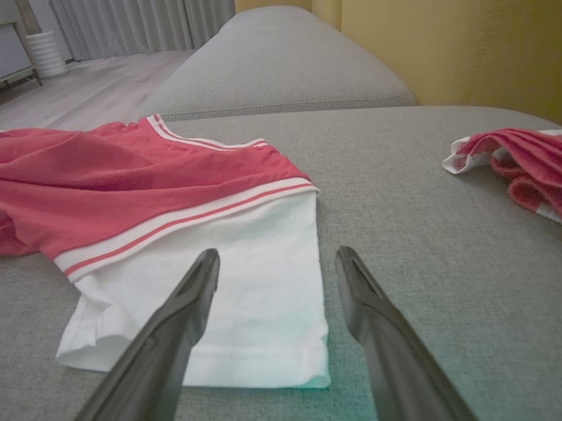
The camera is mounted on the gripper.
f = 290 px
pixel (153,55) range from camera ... 122.9 in.
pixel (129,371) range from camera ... 2.3 in.
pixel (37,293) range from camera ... 5.9 in.
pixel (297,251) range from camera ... 6.4 in.
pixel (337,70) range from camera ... 23.5 in.
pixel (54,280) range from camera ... 6.2 in.
